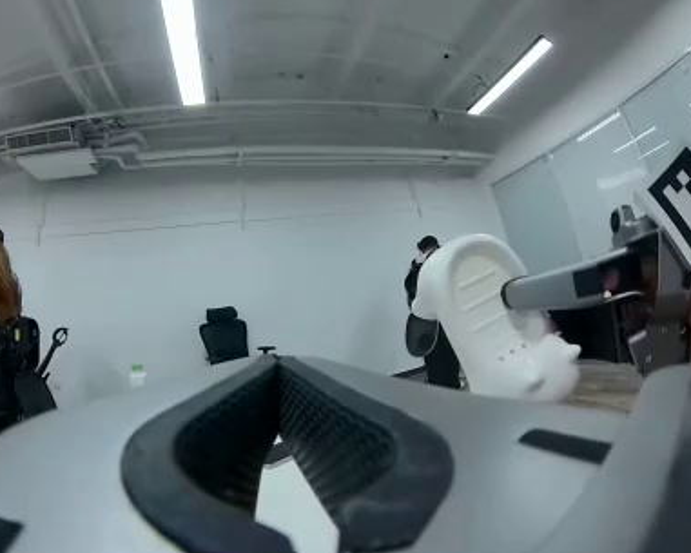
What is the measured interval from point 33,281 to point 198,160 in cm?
249.6

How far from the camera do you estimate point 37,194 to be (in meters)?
1.929

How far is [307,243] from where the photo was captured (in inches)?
128.74

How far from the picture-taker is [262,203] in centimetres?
311.9

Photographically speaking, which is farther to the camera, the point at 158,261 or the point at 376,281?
the point at 376,281

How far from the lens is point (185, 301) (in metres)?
2.640

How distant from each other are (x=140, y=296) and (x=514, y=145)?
556.9cm

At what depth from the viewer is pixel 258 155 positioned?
269.4cm

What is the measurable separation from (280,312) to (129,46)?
3.213m

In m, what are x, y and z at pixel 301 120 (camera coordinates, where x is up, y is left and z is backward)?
(2.032, 0.498, -3.175)

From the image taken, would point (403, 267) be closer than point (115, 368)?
No

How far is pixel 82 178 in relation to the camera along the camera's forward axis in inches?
87.52

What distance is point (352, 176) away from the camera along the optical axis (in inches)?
144.54

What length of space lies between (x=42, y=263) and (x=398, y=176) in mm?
4909

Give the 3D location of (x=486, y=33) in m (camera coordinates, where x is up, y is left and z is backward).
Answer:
(2.737, -1.899, -2.465)

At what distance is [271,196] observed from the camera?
3181 millimetres

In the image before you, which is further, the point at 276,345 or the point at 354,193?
the point at 354,193
